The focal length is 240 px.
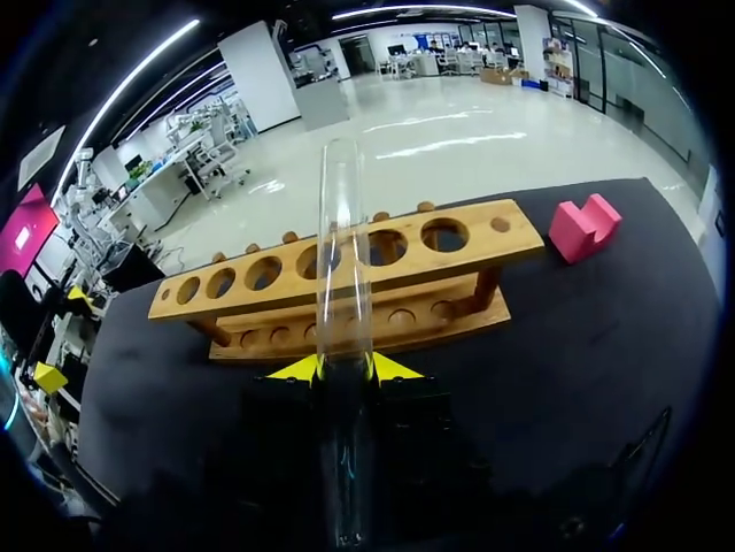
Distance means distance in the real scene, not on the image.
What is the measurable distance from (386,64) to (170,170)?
212.45 inches

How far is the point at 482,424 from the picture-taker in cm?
10.7

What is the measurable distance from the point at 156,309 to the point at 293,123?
4.852 m

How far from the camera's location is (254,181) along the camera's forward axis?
2.493 meters

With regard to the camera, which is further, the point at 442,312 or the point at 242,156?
the point at 242,156

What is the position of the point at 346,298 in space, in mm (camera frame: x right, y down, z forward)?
(-2, 11, 91)

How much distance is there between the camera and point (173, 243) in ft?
7.080

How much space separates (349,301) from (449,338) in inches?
3.61

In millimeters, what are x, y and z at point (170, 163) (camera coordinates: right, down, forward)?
(-2310, -1319, 2223)

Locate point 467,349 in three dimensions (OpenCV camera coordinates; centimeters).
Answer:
(7.6, 5.4, 14.2)

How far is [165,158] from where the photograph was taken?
2717 millimetres

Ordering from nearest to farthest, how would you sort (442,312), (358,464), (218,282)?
(358,464)
(218,282)
(442,312)

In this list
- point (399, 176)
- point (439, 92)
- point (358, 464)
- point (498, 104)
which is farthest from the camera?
point (439, 92)

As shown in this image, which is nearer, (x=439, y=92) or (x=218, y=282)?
(x=218, y=282)

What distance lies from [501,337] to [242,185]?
2929 millimetres

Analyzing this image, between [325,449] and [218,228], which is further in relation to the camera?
[218,228]

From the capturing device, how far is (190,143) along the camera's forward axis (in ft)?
9.586

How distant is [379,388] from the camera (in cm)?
7.7

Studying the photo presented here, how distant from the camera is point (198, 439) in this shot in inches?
5.28

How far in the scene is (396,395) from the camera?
7.1 cm

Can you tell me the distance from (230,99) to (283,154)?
328.7 cm

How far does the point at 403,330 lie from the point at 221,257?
0.426 ft

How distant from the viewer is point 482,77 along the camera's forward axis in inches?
146.29
